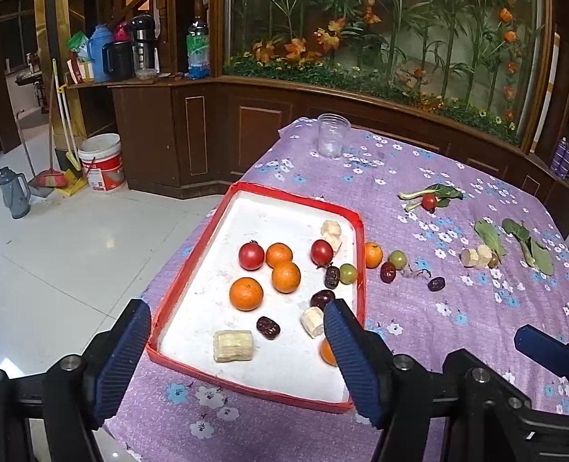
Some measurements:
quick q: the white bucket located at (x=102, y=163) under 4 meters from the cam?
yes
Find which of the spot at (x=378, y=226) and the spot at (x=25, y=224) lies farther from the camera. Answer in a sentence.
Given the spot at (x=378, y=226) and the spot at (x=25, y=224), the farther one from the lens is the spot at (x=25, y=224).
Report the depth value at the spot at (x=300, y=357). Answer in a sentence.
The z-distance from the camera to the spot at (x=300, y=357) is 0.28 meters.
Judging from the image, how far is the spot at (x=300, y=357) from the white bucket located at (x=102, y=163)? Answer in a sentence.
The straight-line distance between the spot at (x=300, y=357) and the white bucket located at (x=102, y=163) is 1.82 meters.
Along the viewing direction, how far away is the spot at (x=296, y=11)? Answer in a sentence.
Relative to the camera, the spot at (x=296, y=11) sits at a depth of 1.16 meters.
